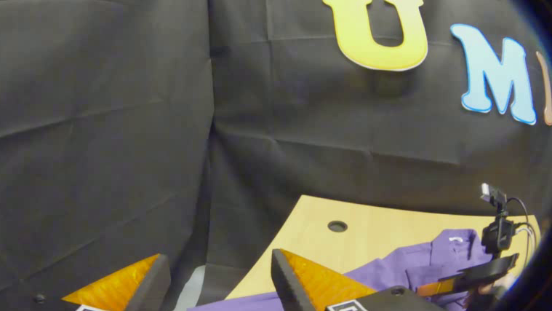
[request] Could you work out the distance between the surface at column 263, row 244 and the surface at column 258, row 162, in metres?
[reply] Just about 0.516 metres.
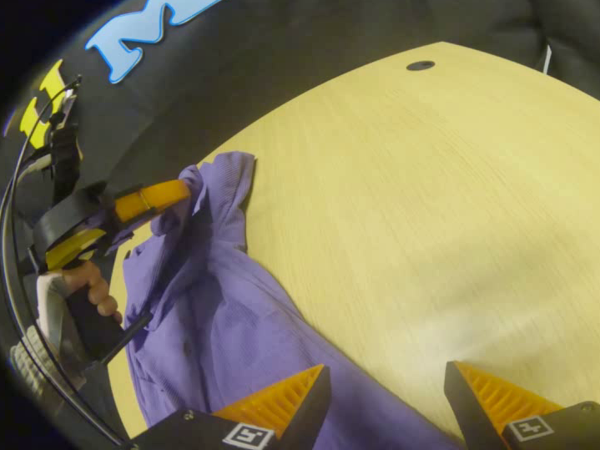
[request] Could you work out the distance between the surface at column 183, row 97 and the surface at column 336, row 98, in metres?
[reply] Just about 0.344 metres.
